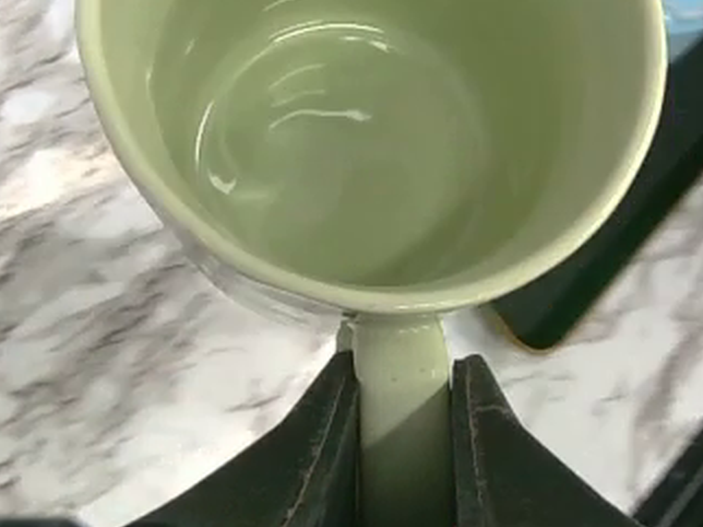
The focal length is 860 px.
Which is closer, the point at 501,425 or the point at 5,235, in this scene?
the point at 501,425

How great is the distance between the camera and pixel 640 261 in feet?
1.645

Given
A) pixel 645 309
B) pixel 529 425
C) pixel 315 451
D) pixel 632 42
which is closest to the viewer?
pixel 315 451

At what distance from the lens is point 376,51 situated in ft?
0.638

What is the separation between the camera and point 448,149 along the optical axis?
192 millimetres

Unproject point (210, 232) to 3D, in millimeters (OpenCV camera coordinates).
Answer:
(-19, -4, 121)

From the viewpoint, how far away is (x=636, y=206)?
501 mm

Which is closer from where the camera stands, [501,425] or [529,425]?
[501,425]

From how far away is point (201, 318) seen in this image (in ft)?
1.229

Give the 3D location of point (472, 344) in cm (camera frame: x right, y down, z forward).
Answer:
(6.3, 4.2, 43.8)

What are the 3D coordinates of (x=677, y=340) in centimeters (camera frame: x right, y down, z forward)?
(20.2, 4.7, 51.1)

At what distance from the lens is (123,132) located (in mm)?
121

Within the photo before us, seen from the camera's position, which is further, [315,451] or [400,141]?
[400,141]

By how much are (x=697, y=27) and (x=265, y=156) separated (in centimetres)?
27.3

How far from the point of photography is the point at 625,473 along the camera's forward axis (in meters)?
0.479

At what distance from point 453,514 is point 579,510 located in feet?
0.168

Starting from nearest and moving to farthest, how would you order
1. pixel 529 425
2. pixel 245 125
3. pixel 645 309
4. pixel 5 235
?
pixel 245 125
pixel 5 235
pixel 529 425
pixel 645 309

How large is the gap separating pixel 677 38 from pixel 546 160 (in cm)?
25.2

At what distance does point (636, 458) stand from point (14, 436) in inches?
13.03

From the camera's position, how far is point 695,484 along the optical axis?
1.669 feet

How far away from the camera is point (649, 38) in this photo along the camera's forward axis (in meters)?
0.128

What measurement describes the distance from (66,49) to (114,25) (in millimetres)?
251
